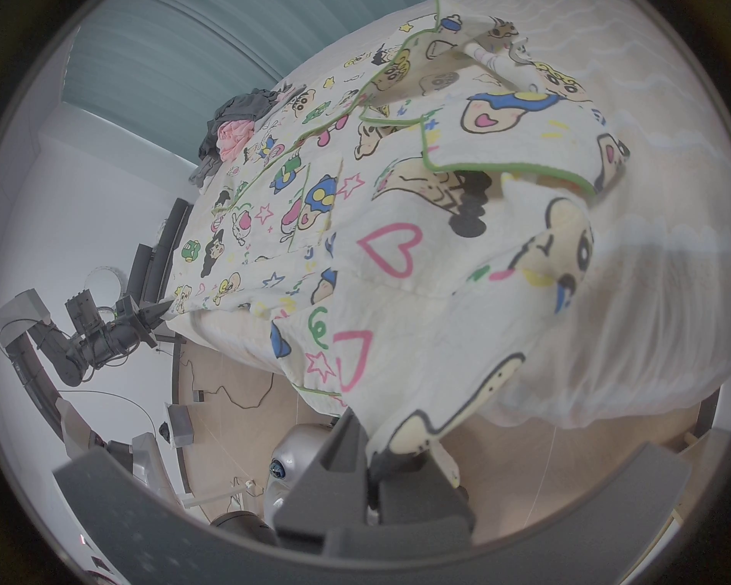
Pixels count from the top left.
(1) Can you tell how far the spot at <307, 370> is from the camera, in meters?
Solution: About 0.123 m
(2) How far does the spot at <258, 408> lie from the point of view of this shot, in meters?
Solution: About 0.792 m
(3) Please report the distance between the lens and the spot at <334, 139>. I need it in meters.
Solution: About 0.153 m
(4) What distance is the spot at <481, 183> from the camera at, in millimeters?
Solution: About 74 mm
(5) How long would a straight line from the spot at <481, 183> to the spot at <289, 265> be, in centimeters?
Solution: About 13.4 cm
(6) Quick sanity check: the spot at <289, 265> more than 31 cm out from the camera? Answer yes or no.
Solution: No
